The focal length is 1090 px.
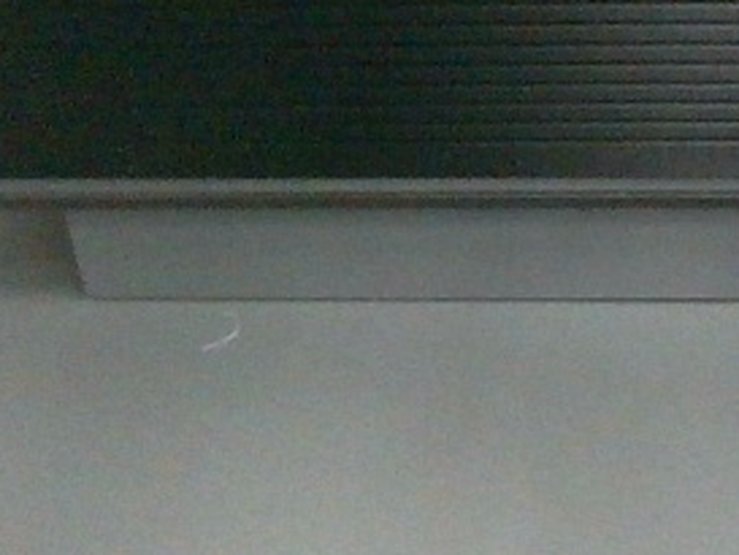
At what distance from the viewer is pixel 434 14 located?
4.105 feet

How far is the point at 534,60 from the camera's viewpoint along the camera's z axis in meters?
1.249

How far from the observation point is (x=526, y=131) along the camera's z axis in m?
1.284

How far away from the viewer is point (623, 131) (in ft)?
4.128

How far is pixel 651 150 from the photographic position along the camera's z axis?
1.260 meters

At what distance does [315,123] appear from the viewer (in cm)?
133.7

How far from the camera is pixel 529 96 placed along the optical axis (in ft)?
4.155

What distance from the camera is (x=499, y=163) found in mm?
1307
